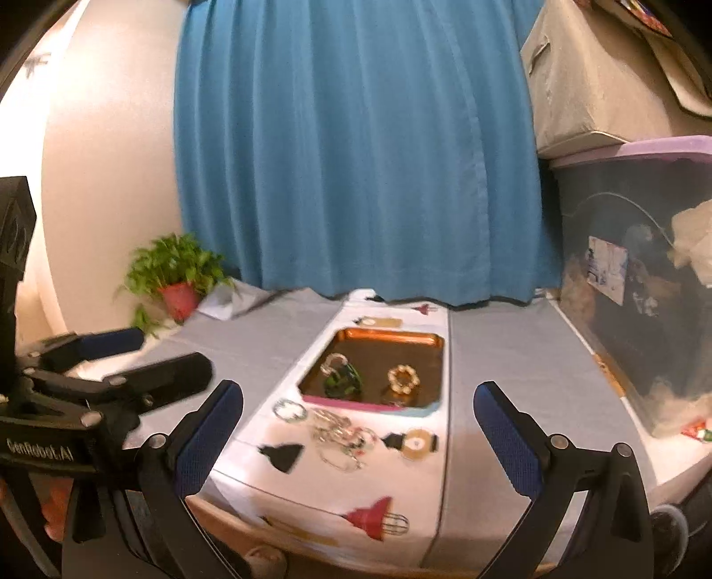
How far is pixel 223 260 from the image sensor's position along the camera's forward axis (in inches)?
36.28

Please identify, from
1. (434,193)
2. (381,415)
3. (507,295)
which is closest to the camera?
(381,415)

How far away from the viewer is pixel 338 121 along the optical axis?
2.272ft

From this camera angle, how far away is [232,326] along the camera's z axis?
77.2cm

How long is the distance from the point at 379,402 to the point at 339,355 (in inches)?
6.59

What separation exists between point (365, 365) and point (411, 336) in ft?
0.454

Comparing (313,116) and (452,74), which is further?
(313,116)

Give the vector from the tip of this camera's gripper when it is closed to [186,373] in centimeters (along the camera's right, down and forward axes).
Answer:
(-7.4, -0.6, -3.1)

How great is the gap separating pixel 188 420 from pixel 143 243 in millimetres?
1035

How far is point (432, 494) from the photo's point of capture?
260mm

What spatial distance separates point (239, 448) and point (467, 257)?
651mm

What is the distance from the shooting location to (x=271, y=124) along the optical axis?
2.348 ft

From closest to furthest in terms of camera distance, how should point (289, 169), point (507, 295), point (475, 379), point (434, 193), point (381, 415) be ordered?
point (381, 415)
point (475, 379)
point (434, 193)
point (507, 295)
point (289, 169)

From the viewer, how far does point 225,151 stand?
75.0 centimetres

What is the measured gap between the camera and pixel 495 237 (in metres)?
0.658

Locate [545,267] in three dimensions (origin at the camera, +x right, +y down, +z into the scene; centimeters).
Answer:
(56.1, -10.3, 67.6)

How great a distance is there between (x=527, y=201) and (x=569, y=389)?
471 millimetres

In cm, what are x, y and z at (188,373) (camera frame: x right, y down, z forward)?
(-7.3, 3.1, 9.9)

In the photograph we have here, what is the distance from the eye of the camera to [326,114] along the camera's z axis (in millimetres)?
671

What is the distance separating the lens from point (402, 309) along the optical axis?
30.69 inches

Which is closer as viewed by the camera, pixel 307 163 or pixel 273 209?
pixel 307 163

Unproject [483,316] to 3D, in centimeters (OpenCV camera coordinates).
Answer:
(33.9, 4.1, 68.1)

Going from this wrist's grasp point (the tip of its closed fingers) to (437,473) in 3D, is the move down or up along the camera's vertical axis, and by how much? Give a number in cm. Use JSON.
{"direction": "down", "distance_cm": 18.2}

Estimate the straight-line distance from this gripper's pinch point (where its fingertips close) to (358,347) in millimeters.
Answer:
490

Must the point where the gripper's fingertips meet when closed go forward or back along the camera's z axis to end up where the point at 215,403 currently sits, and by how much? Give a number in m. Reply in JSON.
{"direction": "back", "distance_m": 0.043}

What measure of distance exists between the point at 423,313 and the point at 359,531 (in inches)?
23.14

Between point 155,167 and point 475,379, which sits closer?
point 475,379
